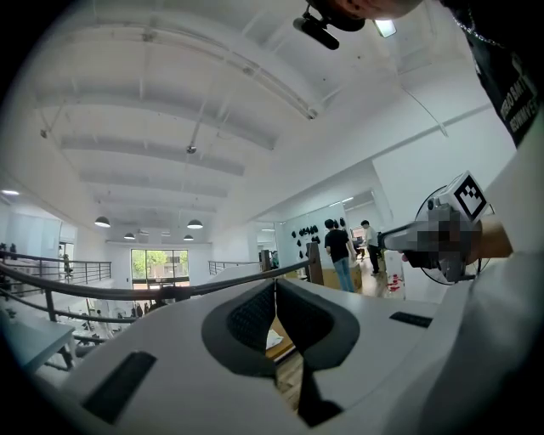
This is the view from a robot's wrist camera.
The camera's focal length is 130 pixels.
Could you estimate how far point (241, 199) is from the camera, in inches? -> Somewhere near 152.6 inches.
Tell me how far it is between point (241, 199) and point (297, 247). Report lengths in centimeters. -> 257.1 centimeters or so.
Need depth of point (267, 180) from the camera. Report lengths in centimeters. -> 293.2 centimeters, roughly.
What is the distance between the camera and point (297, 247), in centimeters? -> I'd estimate 455.3 centimeters.
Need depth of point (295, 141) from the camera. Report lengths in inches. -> 91.3 inches from the camera.
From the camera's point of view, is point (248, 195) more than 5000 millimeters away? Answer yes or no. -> No.
